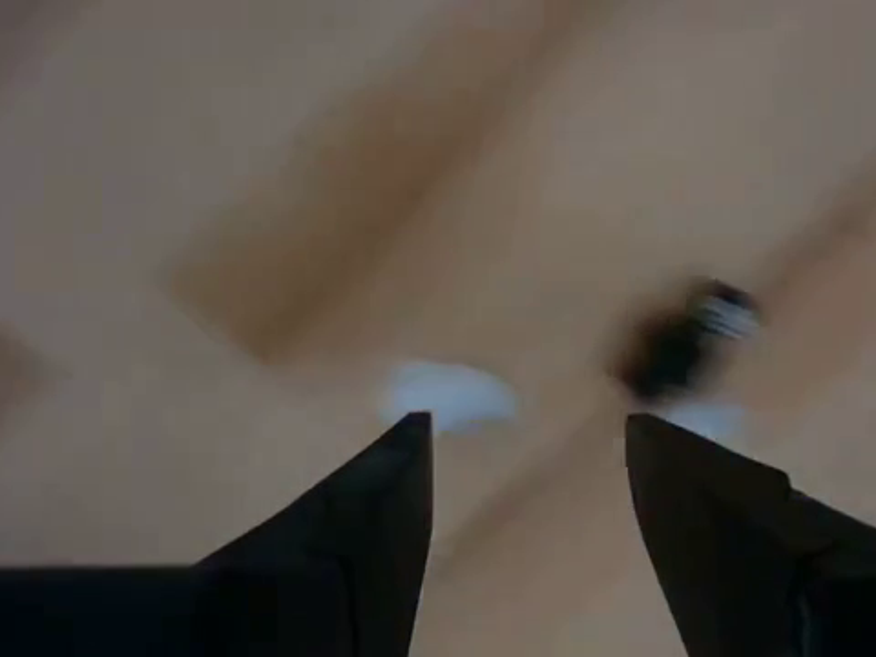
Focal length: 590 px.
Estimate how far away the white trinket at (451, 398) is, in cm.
13.8
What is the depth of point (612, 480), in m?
0.153
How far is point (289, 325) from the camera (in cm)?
12.7
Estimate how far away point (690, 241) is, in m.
0.137
